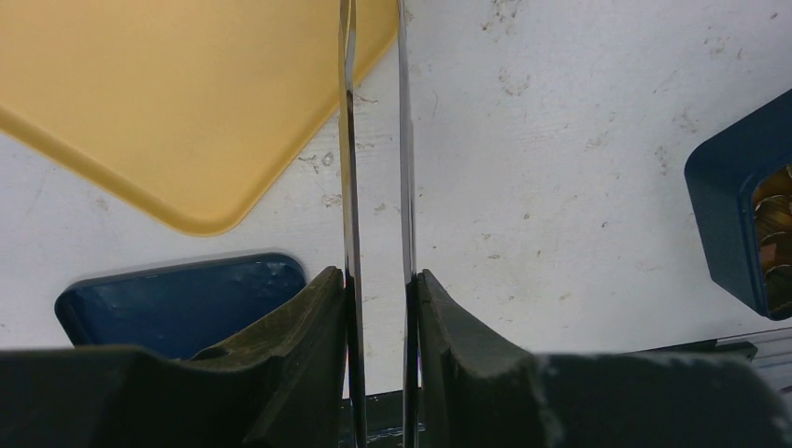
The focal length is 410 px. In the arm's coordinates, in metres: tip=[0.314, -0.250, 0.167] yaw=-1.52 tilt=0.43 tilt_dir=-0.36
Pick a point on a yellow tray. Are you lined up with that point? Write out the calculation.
Yellow tray: at (172, 93)
Going straight down, the gripper lands at: (348, 149)
Gap right in the image ≈ -0.108 m
Gap up in the image ≈ 0.042 m
Image right, in the arm's axes = (cos(yaw), sin(yaw)) = (cos(-1.52), sin(-1.52)) = (0.051, -0.999)
Image up, in the arm's axes = (-sin(yaw), cos(yaw)) = (0.999, 0.051)
Move = gap right * image right + gap up * image up = -0.108 * (0.051, -0.999) + 0.042 * (0.999, 0.051) = (0.036, 0.110) m
Goal = tip + move = (0.314, -0.250) + (0.036, 0.110) = (0.350, -0.140) m
Distance to move = sqrt(0.036^2 + 0.110^2) = 0.116 m
Lined up (within 0.02 m)? 0.116 >= 0.02, so no
